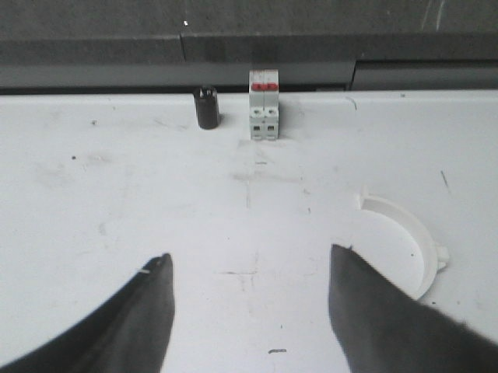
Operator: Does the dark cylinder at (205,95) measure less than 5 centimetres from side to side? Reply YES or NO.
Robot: YES
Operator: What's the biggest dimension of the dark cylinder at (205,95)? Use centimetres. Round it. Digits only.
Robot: 5
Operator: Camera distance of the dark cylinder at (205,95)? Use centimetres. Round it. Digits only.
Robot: 47
